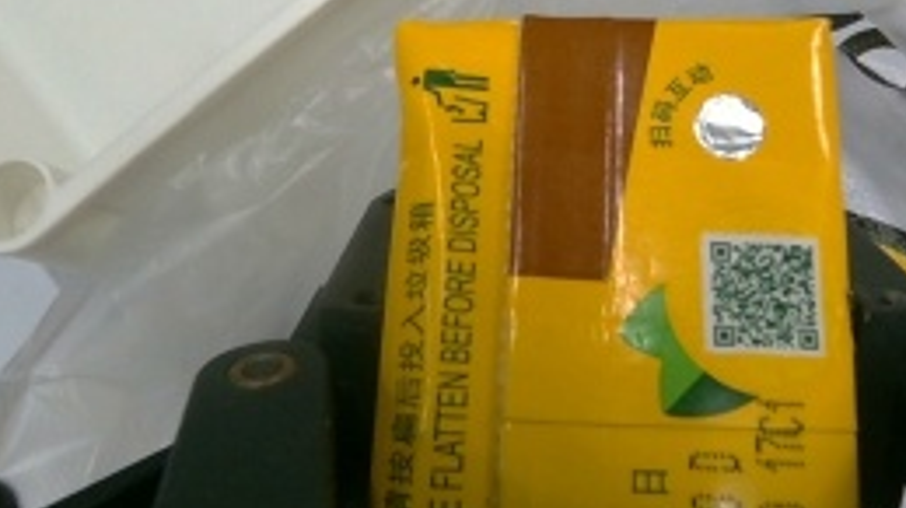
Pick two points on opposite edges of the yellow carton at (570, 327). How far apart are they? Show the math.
Actual size ≈ 4.5 cm
Edge pixels: (386, 327), (848, 327)
Apparent size = 848 - 386 = 462 px
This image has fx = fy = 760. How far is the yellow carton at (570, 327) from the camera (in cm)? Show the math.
Distance from the camera = focal length * actual size / apparent size = 760 * 4.5 / 462 = 7.4 cm
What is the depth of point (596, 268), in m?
0.075
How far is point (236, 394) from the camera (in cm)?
6.8
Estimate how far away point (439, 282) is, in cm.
7.7
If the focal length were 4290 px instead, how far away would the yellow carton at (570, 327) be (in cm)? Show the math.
Distance from the camera = focal length * actual size / apparent size = 4290 * 4.5 / 462 = 41.8 cm
